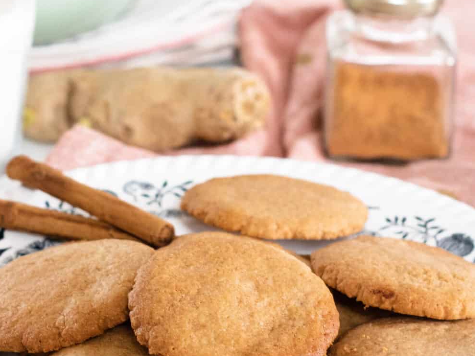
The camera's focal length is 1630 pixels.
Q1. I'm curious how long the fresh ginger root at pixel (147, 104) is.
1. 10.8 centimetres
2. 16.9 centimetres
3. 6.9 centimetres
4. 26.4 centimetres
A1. 1. 10.8 centimetres

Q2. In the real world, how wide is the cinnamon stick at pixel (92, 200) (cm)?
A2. 0.9 centimetres.

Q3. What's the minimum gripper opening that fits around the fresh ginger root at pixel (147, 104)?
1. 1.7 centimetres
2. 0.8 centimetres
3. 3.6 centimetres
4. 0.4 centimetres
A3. 3. 3.6 centimetres

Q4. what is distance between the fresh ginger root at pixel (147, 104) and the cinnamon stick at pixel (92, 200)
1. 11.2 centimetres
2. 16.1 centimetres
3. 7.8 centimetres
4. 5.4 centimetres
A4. 1. 11.2 centimetres

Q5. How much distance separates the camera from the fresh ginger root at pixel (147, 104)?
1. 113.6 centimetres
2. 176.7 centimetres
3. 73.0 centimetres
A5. 3. 73.0 centimetres

